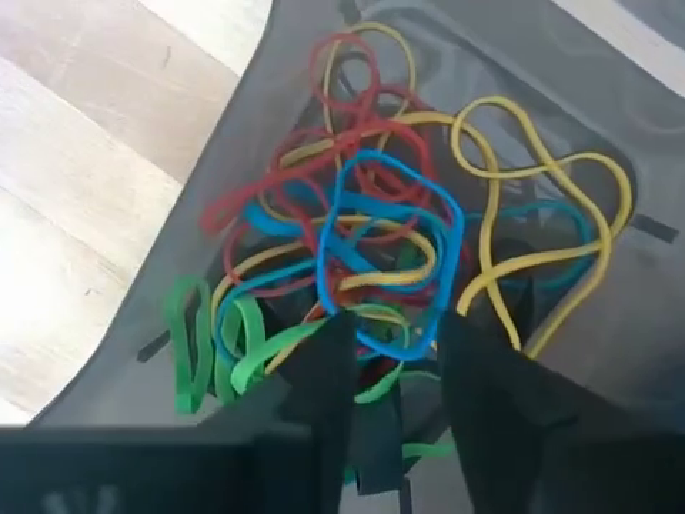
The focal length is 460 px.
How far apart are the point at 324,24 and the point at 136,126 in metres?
0.08

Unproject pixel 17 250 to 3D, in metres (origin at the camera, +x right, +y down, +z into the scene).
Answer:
(-0.137, -0.003, 0.197)

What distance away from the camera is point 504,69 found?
15.1cm

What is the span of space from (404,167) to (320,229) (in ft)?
0.11

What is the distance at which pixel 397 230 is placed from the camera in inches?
5.88

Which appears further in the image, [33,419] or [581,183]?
[33,419]

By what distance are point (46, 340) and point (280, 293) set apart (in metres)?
0.13

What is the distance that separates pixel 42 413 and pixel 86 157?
0.416 ft

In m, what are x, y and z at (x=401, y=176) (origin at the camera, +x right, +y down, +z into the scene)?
(0.020, -0.027, 0.153)

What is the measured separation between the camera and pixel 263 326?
0.15m

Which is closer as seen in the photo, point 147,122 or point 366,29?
point 366,29

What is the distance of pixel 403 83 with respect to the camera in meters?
0.15

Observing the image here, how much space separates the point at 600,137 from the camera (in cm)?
15.3

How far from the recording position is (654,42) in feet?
0.47

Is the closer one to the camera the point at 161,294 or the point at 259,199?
the point at 259,199

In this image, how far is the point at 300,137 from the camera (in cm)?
16.1

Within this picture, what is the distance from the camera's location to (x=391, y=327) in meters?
0.15
